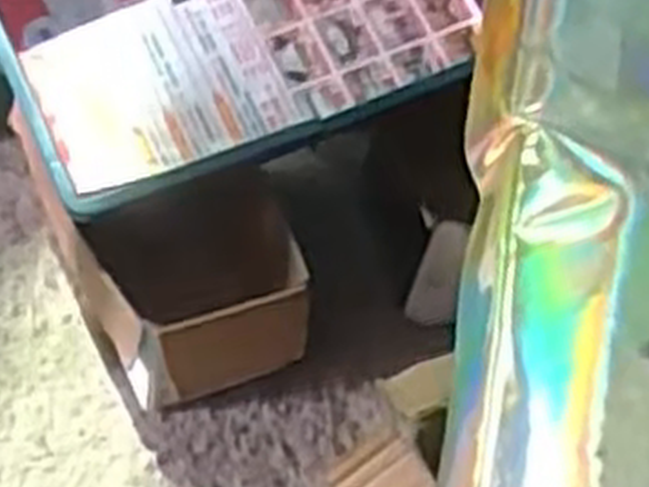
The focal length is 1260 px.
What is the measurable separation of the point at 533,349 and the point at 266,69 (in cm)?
59.3

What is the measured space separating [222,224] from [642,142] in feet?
1.425

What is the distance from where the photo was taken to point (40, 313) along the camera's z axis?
1112mm

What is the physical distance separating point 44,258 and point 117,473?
0.720ft

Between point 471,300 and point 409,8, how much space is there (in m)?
0.570

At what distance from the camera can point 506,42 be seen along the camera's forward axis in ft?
2.206

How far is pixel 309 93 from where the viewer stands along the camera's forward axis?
1.072m

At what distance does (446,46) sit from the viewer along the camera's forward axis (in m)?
1.095

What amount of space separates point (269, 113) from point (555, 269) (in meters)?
0.547

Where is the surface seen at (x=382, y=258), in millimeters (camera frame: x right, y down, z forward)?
(52, 13, 1159)

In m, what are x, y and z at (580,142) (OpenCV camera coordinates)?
(0.122, -0.049, 0.611)

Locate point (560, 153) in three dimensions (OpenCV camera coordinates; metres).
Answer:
(0.112, -0.043, 0.609)

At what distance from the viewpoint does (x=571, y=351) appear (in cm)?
52.9

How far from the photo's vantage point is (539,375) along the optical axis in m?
0.525

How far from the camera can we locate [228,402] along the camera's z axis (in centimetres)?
109.5

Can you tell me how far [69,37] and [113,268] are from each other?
228 millimetres

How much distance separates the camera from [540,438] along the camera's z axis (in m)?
0.506

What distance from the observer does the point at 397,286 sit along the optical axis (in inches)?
45.66
